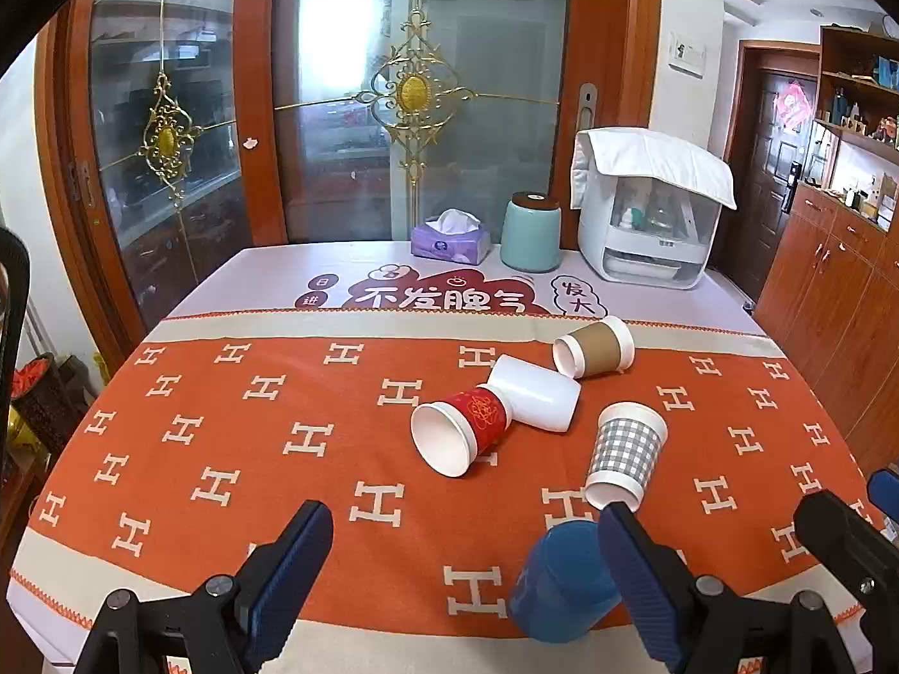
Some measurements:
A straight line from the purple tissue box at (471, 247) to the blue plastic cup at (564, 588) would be 26 in long.
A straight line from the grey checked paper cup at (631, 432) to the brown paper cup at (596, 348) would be 6 in long.
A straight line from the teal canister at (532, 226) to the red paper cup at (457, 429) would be 19 in long.
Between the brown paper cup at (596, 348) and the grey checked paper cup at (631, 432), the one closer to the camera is the grey checked paper cup.
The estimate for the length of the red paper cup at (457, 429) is 4 in.
